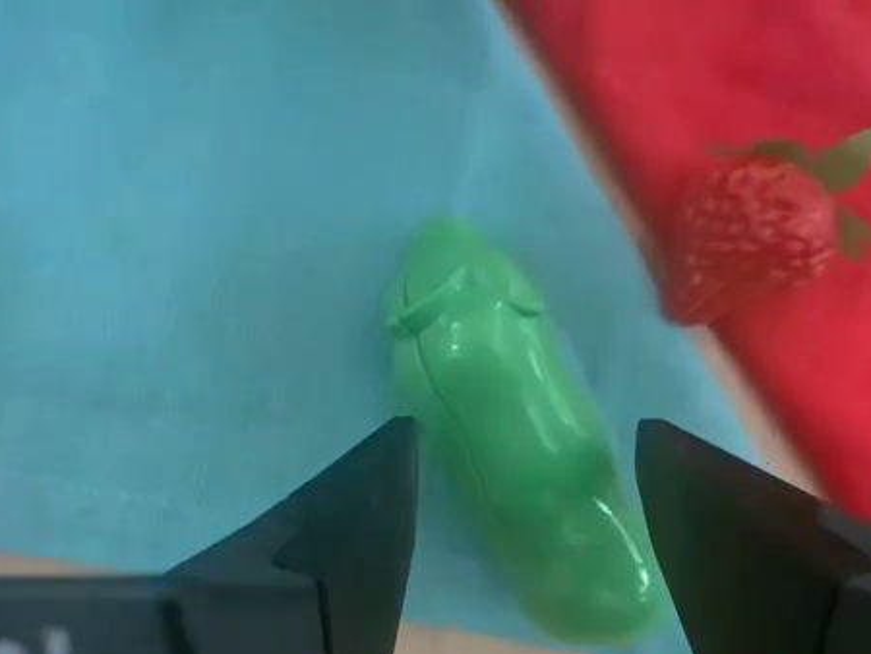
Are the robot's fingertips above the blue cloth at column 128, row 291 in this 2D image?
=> no
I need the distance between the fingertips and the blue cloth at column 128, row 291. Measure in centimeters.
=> 7.9 cm
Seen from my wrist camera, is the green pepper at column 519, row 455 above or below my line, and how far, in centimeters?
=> down 0.2 cm
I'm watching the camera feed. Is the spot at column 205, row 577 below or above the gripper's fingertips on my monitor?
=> below
